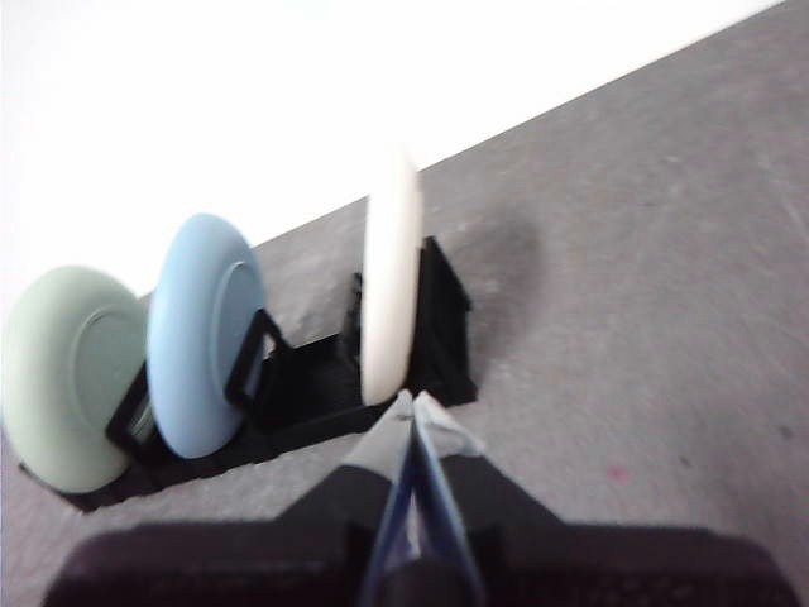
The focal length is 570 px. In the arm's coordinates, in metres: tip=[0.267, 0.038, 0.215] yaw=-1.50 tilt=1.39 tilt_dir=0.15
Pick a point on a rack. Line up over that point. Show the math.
Rack: pixel (304, 378)
Where the gripper would land: below the image
Error right in the image ≈ -0.196 m
Error up in the image ≈ 0.310 m
Image right, in the arm's axes = (cos(yaw), sin(yaw)) = (cos(-1.50), sin(-1.50)) = (0.071, -0.997)
Image up, in the arm's axes = (-sin(yaw), cos(yaw)) = (0.997, 0.071)
Move = error right × image right + error up × image up = -0.196 × (0.071, -0.997) + 0.310 × (0.997, 0.071) = (0.295, 0.217) m
Target = tip + move = (0.267, 0.038) + (0.295, 0.217) = (0.562, 0.255) m
Distance to move = √(0.295² + 0.217²) = 0.366 m
Lined up before the move (within 0.02 m)? 0.366 ≥ 0.02, so no
